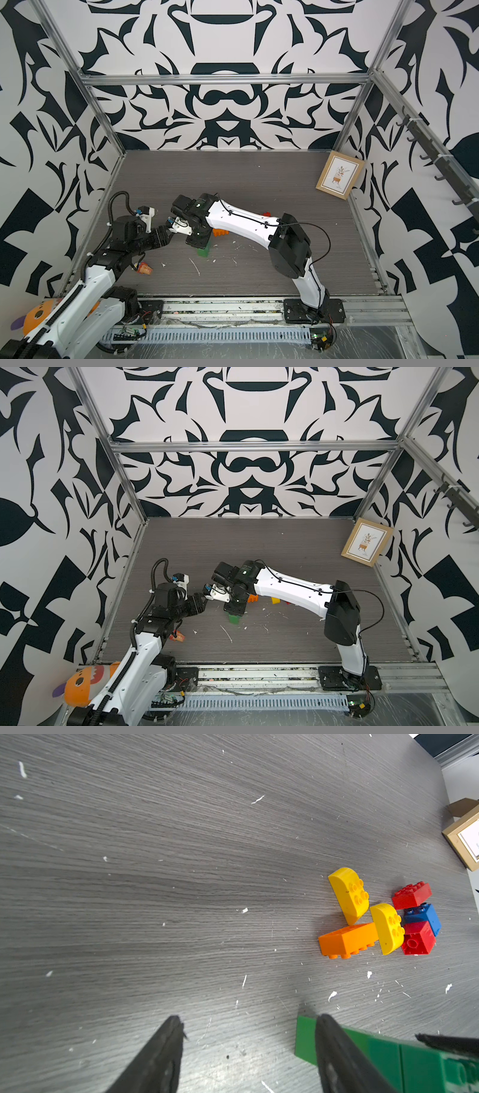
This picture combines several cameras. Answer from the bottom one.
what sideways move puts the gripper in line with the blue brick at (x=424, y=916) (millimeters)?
269 mm right
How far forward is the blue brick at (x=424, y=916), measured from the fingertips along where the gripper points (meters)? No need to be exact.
About 0.24 m
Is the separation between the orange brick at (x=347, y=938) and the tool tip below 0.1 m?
No
